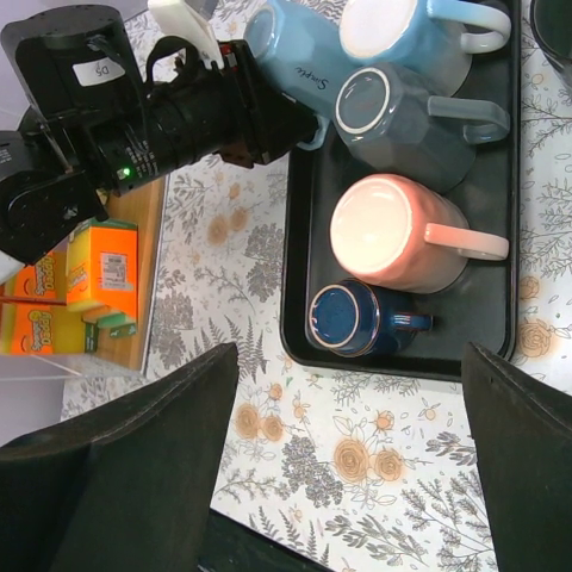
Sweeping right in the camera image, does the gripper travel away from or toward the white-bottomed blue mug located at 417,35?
Toward
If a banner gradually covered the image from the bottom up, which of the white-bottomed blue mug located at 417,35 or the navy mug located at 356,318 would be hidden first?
The navy mug
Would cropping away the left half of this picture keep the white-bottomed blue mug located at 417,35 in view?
Yes
